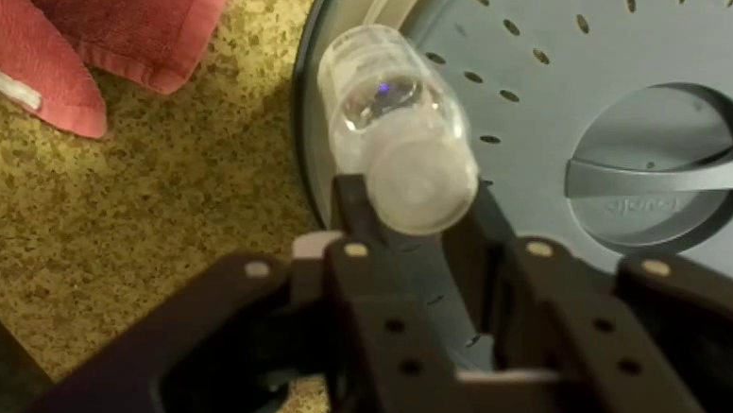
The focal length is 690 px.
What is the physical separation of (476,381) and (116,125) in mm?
261

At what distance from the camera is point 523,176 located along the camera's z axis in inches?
10.06

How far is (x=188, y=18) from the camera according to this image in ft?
0.964

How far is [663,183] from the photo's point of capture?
0.257 meters

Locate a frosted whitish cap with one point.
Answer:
(425, 186)

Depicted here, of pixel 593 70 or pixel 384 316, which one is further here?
pixel 593 70

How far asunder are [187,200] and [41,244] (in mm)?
79

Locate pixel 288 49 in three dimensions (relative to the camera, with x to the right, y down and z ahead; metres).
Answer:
(-0.036, -0.072, 0.312)

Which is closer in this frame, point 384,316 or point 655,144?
point 384,316

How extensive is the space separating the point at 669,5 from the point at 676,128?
1.82 inches

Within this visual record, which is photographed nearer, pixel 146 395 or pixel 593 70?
pixel 146 395

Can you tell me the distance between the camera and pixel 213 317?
107 millimetres

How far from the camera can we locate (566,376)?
0.334 feet

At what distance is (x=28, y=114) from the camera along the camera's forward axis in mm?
310

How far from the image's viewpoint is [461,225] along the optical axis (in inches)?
6.38

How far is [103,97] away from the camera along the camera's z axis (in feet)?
1.018

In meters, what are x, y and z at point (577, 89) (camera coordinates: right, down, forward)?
(0.072, -0.041, 0.245)

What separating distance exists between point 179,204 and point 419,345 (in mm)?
258
